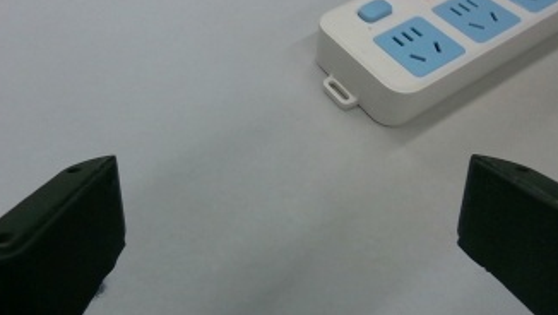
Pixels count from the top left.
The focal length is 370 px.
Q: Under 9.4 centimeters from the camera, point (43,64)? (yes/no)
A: No.
